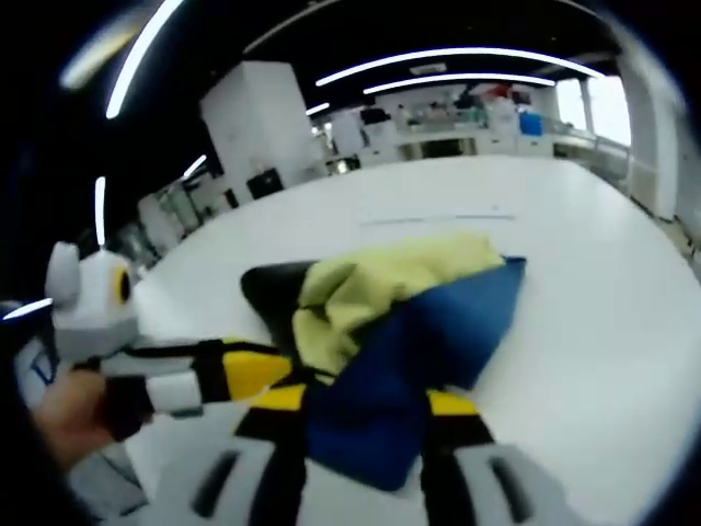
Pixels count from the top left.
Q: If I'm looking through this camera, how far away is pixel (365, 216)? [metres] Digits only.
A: 0.469
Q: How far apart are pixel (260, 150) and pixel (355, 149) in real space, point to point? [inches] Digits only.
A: 46.1
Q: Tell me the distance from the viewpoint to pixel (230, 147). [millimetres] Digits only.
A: 2265
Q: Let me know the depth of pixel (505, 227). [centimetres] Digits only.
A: 30.1
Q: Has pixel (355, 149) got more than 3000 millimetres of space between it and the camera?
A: Nope
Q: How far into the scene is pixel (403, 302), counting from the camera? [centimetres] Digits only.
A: 12.4
